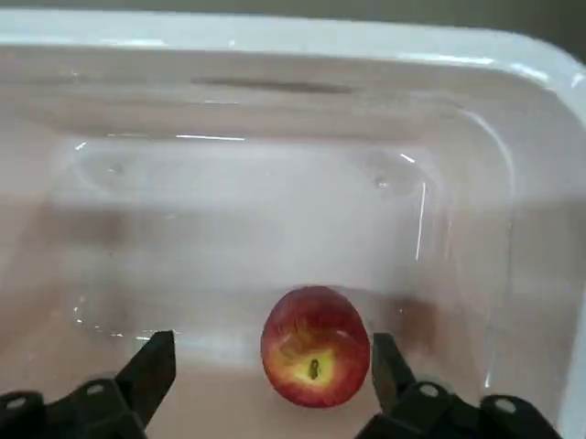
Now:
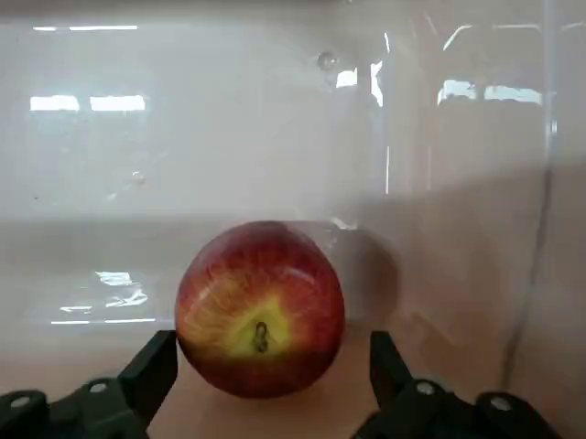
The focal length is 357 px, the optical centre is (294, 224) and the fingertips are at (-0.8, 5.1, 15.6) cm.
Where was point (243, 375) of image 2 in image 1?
[301, 392]
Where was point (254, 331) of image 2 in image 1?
[310, 364]
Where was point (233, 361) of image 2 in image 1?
[296, 383]
